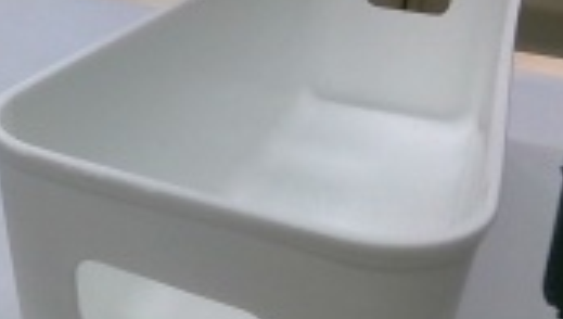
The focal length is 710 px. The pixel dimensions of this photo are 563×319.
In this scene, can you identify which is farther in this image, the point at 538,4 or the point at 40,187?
the point at 538,4

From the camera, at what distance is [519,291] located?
27.4 centimetres

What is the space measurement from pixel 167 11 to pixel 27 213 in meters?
0.09

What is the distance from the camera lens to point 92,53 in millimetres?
170

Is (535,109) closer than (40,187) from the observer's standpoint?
No

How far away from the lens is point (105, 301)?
0.23 metres

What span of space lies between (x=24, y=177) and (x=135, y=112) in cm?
7.1

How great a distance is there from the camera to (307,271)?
11.9 cm

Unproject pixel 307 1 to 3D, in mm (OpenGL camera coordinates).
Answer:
(11, 78, -353)

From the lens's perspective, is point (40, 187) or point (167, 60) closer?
point (40, 187)

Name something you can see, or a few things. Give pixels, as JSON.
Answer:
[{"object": "white bin", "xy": [297, 203]}]

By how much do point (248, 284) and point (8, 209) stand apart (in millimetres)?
54

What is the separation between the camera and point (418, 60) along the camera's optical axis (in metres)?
0.37

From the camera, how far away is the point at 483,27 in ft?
1.18

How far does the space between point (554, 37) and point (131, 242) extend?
60.87 inches

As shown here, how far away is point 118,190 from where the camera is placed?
0.406 ft

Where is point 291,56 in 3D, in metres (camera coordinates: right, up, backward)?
(0.003, 0.050, -0.350)

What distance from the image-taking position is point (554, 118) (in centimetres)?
40.4
